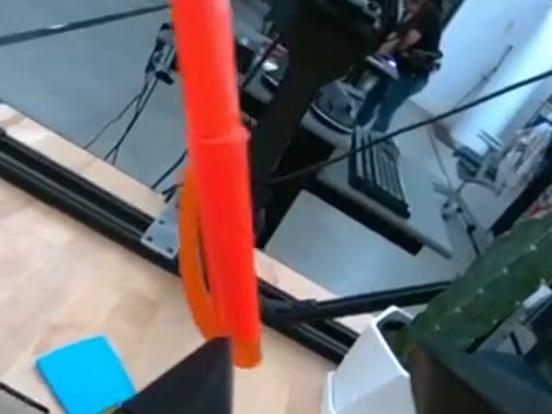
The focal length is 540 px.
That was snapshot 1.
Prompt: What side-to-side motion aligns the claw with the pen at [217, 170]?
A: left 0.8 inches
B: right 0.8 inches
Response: A

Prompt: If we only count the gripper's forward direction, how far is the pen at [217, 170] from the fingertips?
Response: 0.3 inches.

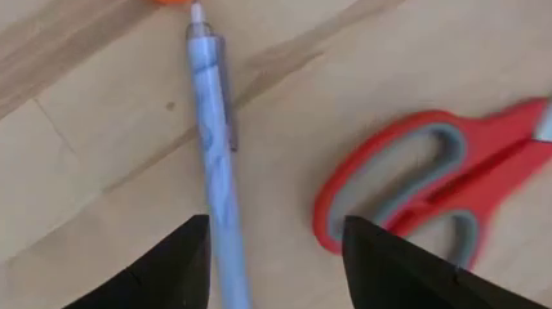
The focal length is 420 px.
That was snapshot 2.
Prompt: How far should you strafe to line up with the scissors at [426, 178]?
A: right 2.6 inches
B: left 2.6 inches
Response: A

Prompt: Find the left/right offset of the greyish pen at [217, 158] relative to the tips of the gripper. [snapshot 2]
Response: Left 0.7 inches.

